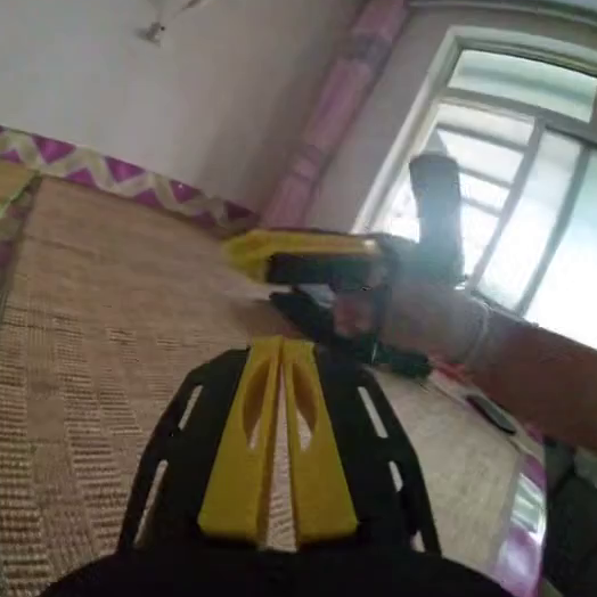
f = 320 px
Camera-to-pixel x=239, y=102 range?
1.97 m
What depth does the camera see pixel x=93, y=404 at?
0.26 m
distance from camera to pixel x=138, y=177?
1.77 m
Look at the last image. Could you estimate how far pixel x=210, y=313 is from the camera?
0.63 m
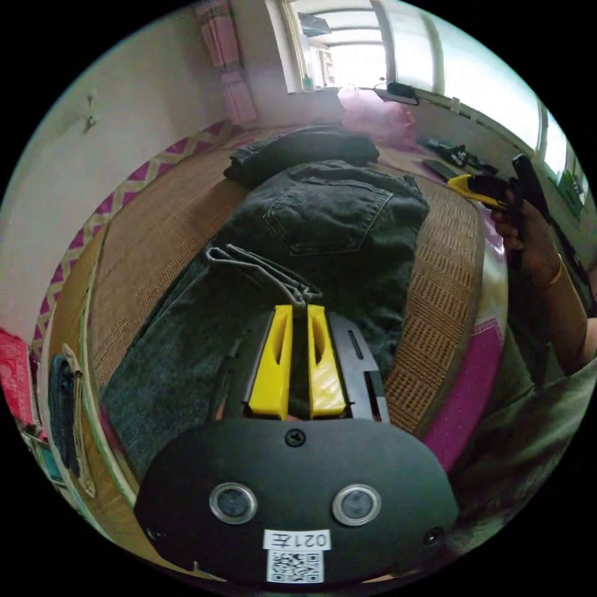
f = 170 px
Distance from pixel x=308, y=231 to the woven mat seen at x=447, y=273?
0.25 m
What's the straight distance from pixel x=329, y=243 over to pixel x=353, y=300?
0.09 m
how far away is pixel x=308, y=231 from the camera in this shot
0.26 m
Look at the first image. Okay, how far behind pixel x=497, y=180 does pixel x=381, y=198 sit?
0.39 m
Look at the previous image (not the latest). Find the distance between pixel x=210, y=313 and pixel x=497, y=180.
1.84 m
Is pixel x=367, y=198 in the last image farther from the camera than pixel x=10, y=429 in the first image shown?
yes
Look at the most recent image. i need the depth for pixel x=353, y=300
0.23 m
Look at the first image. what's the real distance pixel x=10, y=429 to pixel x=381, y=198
2.14 m
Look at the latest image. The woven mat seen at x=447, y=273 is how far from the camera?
0.24 m
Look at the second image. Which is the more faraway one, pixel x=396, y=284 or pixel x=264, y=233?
pixel x=264, y=233
